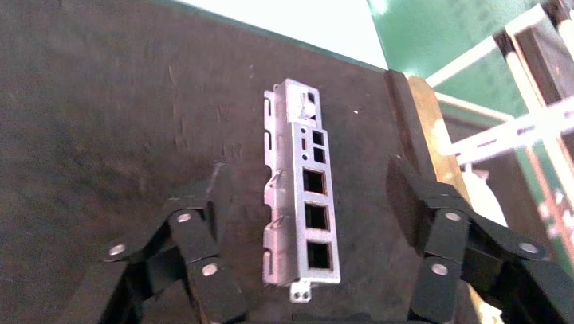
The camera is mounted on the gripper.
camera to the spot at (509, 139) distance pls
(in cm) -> 41.7 cm
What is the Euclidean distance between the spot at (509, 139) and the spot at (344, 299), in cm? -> 32.0 cm
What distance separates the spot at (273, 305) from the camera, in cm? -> 20.3 cm
